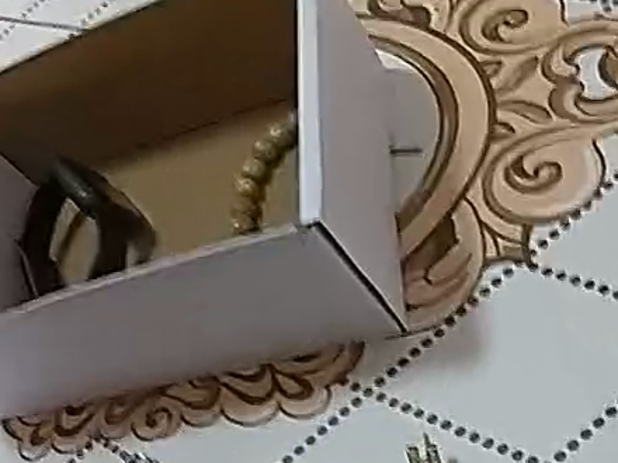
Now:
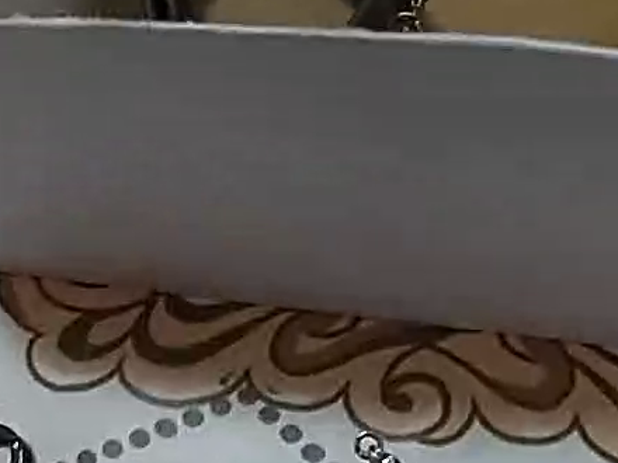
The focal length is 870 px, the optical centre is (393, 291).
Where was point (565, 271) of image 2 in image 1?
[165, 349]
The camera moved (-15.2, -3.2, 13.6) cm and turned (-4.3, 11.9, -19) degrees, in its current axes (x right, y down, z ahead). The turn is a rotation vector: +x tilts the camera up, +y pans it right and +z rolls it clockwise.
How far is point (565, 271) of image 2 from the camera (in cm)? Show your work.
Match in image 1: (165, 349)
Lens distortion: too large to triangulate
Depth ≈ 12.0 cm
